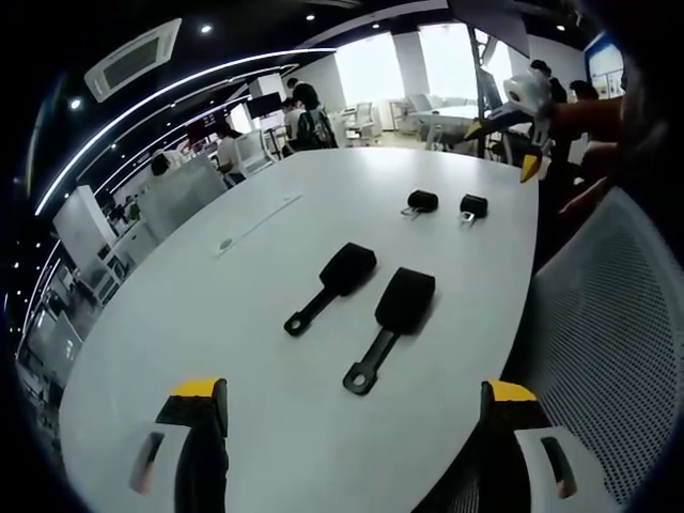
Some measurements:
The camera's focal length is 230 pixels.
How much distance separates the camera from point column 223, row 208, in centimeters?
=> 68 centimeters.
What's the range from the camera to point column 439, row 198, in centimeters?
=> 43 centimeters.
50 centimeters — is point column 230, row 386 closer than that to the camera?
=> Yes.
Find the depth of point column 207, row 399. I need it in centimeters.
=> 7 centimeters.
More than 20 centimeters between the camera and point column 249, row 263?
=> Yes.
